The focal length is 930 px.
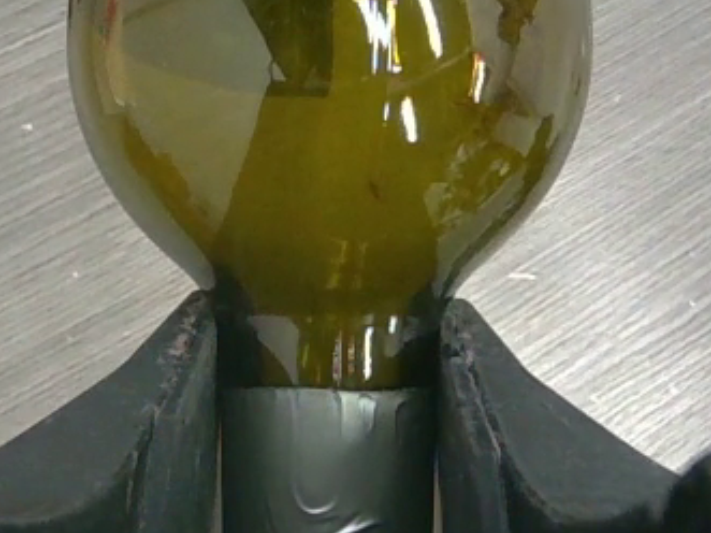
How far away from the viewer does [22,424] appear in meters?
0.298

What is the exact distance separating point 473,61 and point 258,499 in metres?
0.058

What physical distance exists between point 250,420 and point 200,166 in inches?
1.24

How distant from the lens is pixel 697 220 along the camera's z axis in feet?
1.203

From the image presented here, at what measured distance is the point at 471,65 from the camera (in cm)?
10.7

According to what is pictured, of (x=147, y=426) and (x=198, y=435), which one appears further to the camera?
(x=198, y=435)

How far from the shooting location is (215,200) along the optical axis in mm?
108

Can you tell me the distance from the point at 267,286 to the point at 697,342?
285 millimetres

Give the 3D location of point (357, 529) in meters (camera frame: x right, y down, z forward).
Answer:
(0.000, 0.031, 0.111)

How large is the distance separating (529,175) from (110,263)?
0.220m

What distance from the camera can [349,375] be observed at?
0.115 m

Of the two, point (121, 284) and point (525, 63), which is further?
point (121, 284)

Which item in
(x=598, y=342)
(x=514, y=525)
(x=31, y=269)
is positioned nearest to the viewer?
(x=514, y=525)

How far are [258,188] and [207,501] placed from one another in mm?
45

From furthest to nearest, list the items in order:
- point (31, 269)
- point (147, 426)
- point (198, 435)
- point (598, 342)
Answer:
point (598, 342), point (31, 269), point (198, 435), point (147, 426)

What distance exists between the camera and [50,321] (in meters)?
0.304

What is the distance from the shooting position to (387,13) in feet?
0.335

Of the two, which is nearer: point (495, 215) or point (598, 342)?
point (495, 215)

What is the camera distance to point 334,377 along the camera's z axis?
0.115 meters

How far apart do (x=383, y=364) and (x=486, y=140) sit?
0.100 feet

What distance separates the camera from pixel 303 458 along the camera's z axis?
11.2 centimetres

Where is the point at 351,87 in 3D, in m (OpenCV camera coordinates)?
(-0.001, -0.020, 0.103)

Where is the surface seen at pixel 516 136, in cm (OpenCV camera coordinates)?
(2.0, -1.6, 11.3)
